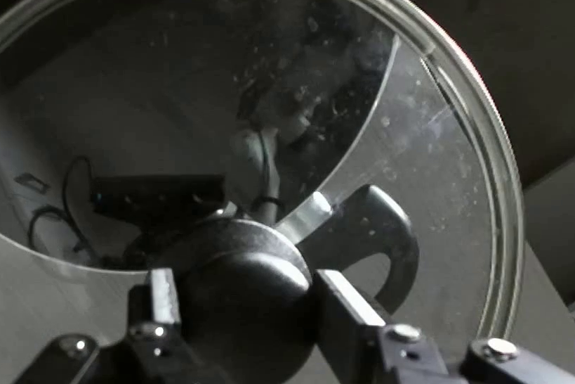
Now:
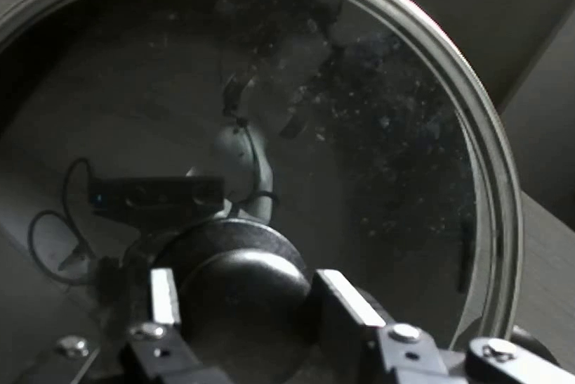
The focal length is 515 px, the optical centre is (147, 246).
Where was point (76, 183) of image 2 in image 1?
moved
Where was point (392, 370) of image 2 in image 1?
on the gripper
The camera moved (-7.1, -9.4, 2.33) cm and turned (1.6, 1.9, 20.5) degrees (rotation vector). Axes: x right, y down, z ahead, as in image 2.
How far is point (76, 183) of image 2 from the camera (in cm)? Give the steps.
Match in image 1: it moved, so can't triangulate
Depth by eye ≈ 20.2 cm
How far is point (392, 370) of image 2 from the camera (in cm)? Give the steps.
Match in image 1: it moves with the camera, so can't triangulate
Depth by eye ≈ 10.9 cm
